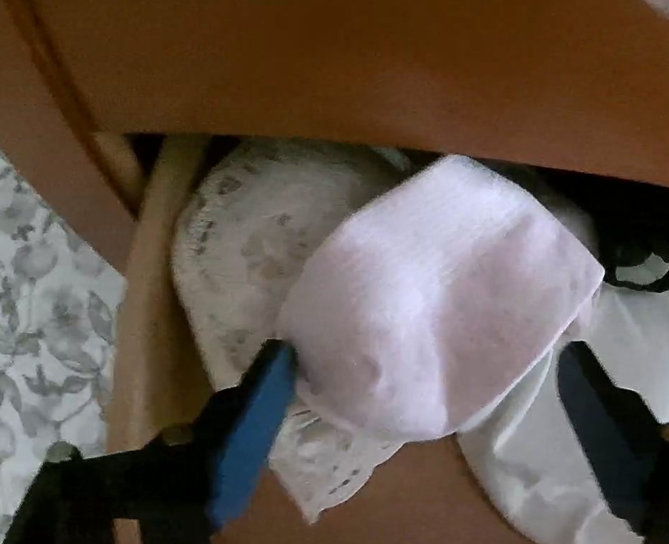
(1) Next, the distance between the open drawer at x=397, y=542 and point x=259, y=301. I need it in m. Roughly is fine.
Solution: Best guess: 0.12 metres.
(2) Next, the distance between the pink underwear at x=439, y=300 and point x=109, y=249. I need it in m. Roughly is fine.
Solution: Best guess: 0.16 metres.
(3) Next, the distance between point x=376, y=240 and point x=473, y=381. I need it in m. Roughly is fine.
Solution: Best guess: 0.05 metres.
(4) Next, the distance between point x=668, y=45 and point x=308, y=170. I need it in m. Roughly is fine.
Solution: Best guess: 0.11 metres.
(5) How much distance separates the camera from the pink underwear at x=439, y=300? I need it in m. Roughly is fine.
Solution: Maybe 0.13 metres.
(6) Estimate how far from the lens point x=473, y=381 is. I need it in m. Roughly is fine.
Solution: Roughly 0.13 metres.
